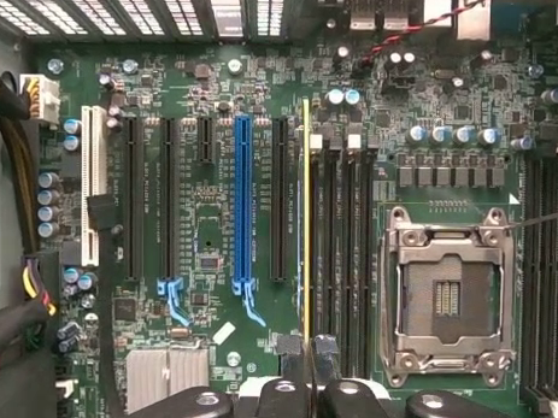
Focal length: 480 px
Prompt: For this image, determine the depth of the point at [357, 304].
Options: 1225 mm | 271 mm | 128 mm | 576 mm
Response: 271 mm

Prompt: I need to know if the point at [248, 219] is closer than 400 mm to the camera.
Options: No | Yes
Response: Yes

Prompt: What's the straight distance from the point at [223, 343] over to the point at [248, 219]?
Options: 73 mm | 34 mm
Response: 73 mm

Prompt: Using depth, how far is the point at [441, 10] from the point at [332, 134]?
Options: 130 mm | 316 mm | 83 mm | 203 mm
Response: 83 mm

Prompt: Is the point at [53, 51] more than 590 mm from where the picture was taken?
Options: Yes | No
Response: No

